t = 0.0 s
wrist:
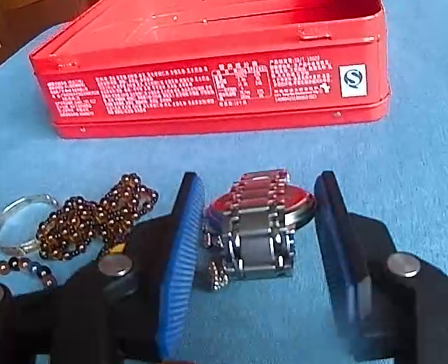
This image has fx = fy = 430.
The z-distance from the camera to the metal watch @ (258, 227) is 4.5 inches.
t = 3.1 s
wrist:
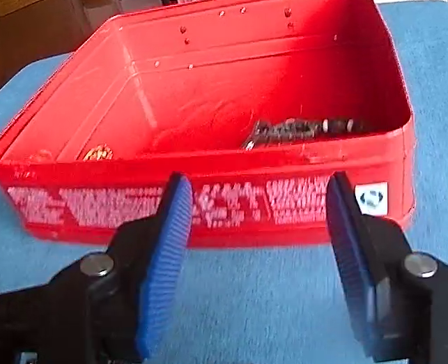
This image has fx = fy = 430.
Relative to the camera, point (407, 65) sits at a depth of 12.8 inches.
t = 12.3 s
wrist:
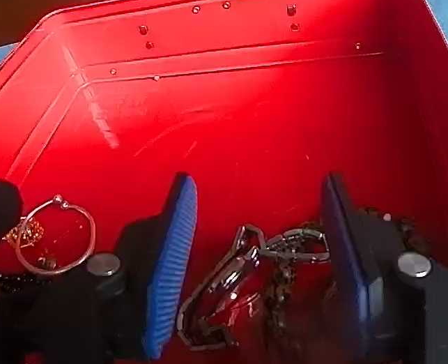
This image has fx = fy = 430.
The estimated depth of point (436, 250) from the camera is 6.3 inches.
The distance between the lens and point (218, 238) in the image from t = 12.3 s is 8.0 inches.
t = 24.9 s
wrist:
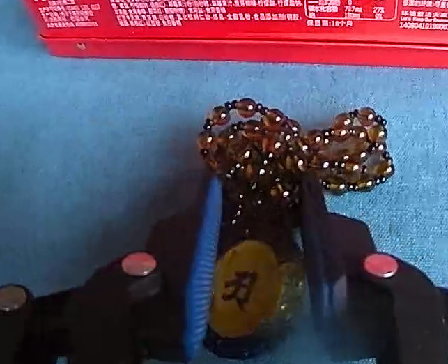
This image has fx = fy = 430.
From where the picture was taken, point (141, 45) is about 7.1 inches away.
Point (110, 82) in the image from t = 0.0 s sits 10.6 inches from the camera.
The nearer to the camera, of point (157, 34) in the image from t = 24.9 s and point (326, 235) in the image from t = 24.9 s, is point (326, 235) in the image from t = 24.9 s.
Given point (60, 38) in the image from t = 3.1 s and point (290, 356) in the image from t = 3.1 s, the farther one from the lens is point (60, 38) in the image from t = 3.1 s.
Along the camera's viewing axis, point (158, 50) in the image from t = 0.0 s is 9.7 inches out.
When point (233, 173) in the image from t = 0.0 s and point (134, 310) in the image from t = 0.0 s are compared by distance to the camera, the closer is point (134, 310) in the image from t = 0.0 s.
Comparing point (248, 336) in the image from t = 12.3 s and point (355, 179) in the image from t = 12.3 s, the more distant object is point (355, 179) in the image from t = 12.3 s.
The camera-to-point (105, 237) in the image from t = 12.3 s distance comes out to 8.6 inches.
